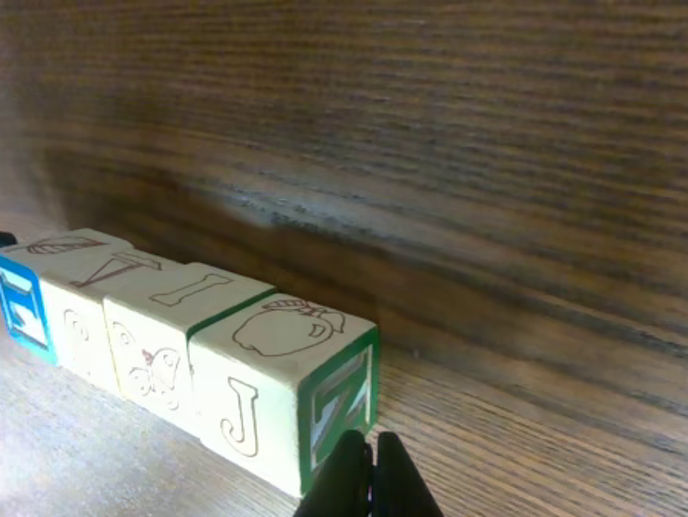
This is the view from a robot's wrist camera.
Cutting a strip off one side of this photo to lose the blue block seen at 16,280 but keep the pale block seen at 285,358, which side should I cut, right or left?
left
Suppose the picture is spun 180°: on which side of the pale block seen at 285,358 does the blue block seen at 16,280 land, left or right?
right
